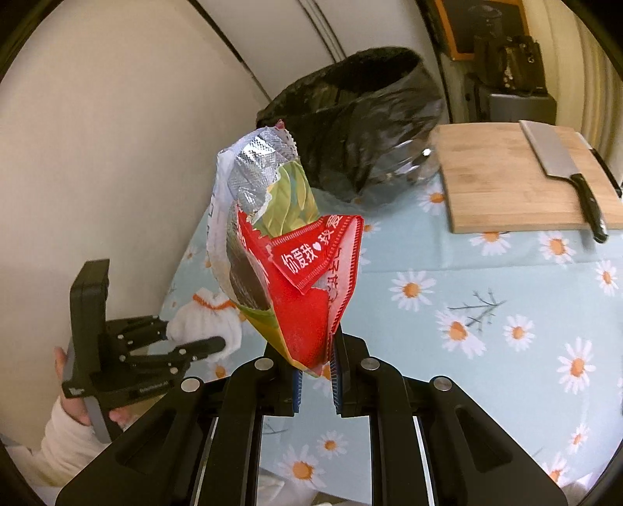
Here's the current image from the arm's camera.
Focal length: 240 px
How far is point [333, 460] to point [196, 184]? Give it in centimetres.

72.6 centimetres

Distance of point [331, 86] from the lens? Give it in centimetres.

35.2 centimetres

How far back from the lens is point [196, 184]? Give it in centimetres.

63.6 centimetres

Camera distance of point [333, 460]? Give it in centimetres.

19.4 centimetres

